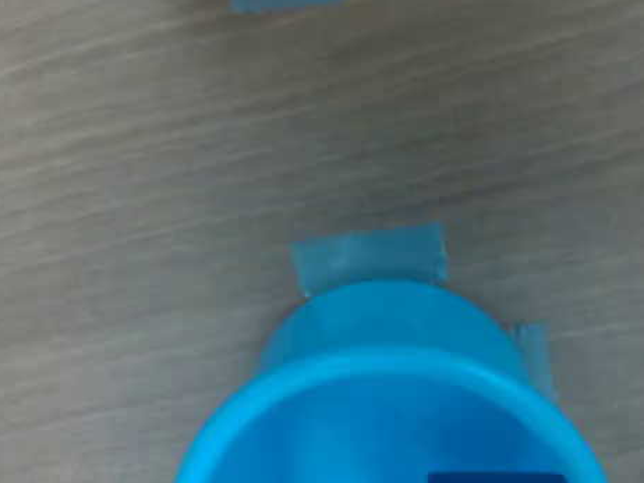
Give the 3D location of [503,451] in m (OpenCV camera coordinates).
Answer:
(0.053, 0.061, 0.248)

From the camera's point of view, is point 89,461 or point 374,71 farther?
point 89,461

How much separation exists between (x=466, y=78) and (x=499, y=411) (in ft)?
0.308

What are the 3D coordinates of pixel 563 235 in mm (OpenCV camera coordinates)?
(68, -2, 242)

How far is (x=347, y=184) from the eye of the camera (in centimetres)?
24.3

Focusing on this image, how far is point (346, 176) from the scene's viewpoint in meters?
0.242

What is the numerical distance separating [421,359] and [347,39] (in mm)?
98

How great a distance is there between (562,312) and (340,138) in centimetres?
8.2

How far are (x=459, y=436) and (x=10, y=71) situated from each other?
0.167 m

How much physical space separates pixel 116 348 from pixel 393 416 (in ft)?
0.287

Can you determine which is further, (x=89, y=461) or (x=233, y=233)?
(x=89, y=461)

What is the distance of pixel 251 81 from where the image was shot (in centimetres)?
23.7

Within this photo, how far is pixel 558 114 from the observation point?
0.763ft

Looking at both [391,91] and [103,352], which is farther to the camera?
[103,352]

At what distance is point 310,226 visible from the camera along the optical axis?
24.7 centimetres

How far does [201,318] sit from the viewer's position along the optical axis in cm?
25.7

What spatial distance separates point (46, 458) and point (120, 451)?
24 millimetres

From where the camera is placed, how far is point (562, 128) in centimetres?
23.3

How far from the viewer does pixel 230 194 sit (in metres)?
0.246

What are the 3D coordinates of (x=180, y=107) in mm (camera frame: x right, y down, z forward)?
(-40, -38, 240)

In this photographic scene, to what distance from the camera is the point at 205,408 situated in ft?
0.871
